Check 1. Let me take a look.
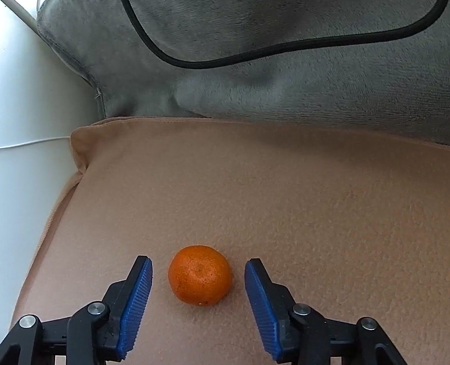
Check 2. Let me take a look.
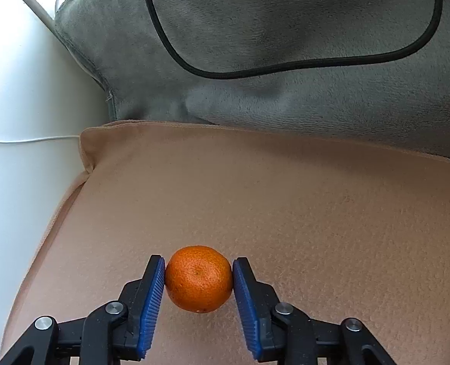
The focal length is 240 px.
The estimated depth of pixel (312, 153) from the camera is 16.9 centimeters.
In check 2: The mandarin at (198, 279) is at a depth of 10.9 centimeters.
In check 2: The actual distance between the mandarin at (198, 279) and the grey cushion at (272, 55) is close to 13.4 centimeters.
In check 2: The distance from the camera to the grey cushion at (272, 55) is 13.0 centimeters.
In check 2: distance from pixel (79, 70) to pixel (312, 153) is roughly 29.0 centimeters
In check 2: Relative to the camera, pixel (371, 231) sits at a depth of 12.5 centimeters.
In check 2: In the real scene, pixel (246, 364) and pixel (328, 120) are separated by 15.6 centimeters, point to point.
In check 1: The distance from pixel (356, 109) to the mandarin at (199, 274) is 12.2 centimeters.
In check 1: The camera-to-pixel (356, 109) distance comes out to 11.2 centimeters.
